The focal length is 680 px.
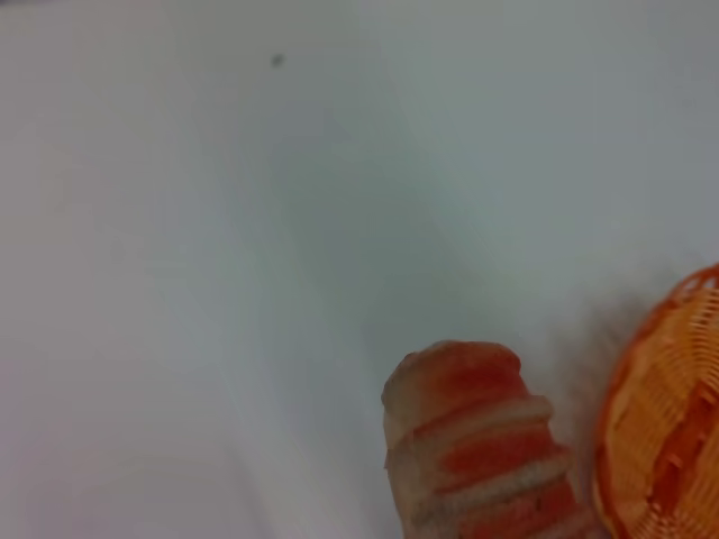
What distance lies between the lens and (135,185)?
0.298 metres

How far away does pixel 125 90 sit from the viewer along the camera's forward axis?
320 mm

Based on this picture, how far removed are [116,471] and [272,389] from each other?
6.5 centimetres

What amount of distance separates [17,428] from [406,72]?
0.877 feet

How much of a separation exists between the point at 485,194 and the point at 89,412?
0.224 meters

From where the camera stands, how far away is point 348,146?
352mm

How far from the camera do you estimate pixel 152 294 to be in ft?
0.914

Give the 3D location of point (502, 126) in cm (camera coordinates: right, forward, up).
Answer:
(8.7, 39.5, 8.4)

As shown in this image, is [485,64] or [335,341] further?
[485,64]

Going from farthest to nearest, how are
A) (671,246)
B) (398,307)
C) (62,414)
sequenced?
(671,246), (398,307), (62,414)

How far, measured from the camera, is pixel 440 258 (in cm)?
33.9

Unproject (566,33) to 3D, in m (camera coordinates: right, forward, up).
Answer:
(0.141, 0.452, 0.157)

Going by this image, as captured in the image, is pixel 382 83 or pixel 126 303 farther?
pixel 382 83

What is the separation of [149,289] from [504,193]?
0.643 ft

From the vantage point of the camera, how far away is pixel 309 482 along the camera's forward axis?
267 millimetres

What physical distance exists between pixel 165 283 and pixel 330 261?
2.98 inches

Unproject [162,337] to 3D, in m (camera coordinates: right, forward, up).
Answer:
(-0.075, 0.272, -0.026)

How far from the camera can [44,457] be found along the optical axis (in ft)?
0.790

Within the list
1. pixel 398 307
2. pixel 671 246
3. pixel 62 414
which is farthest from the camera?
pixel 671 246

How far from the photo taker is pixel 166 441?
0.839 feet

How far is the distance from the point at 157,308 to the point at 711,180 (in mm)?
349

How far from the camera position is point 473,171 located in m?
0.372

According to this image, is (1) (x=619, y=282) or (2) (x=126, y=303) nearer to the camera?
(2) (x=126, y=303)
